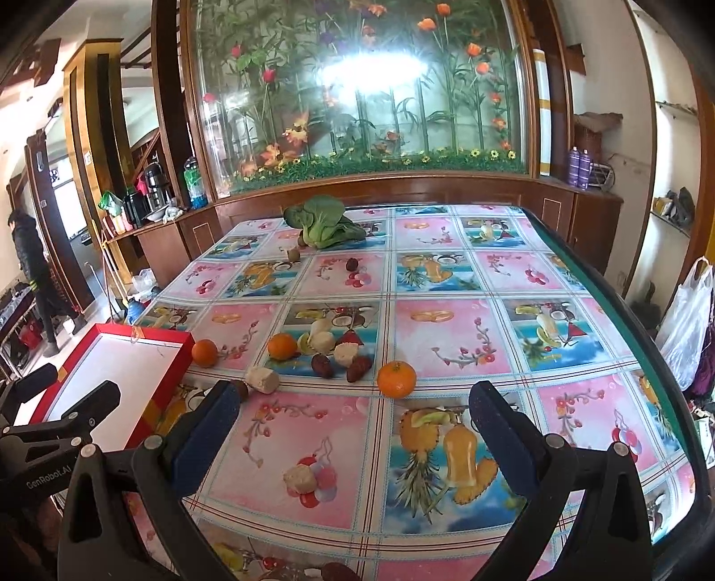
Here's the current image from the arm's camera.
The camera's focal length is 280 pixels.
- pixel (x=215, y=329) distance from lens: 35.9cm
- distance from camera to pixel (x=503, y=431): 7.2cm
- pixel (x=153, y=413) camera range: 22.3cm
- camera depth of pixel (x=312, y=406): 24.3cm
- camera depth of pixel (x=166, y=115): 105.6cm
